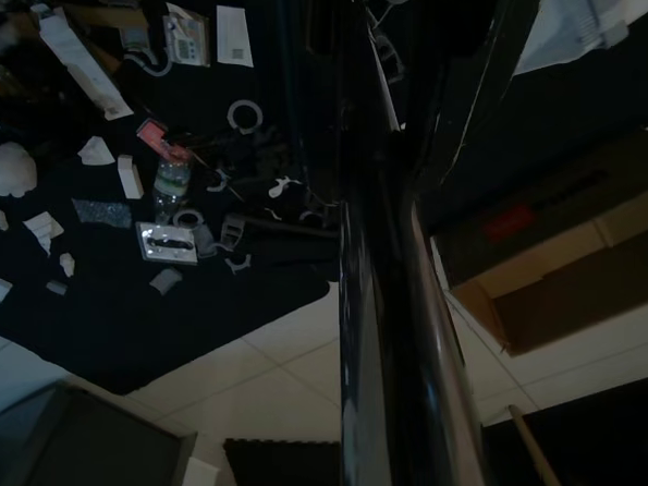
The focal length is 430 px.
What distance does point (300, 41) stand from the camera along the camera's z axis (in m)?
0.06

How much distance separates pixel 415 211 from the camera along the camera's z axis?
0.08 m

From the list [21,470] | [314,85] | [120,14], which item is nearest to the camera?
[314,85]

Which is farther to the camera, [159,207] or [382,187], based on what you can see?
[159,207]

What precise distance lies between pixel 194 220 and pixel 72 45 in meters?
0.38

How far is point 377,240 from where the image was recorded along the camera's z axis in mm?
73

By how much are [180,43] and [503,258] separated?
0.68 metres

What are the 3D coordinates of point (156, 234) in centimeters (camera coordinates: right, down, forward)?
(-36.4, -1.9, 97.2)

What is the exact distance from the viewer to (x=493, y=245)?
85.1 cm

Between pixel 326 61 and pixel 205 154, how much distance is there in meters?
0.84

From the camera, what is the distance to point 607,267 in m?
0.96

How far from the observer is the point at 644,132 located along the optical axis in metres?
0.80

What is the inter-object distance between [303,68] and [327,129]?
14 millimetres

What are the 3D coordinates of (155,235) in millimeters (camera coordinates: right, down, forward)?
(-367, -17, 975)

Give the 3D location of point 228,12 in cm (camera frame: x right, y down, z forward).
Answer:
(-15.2, -36.7, 70.7)

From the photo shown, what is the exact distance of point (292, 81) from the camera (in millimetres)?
68

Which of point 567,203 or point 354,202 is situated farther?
point 567,203

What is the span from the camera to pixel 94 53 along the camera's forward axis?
72.7 cm

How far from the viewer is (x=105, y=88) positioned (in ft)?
2.48

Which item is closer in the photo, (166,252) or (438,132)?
(438,132)

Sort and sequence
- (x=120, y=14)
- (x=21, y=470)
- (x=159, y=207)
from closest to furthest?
(x=120, y=14), (x=159, y=207), (x=21, y=470)

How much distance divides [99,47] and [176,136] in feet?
0.61

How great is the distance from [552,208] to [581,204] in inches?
1.90
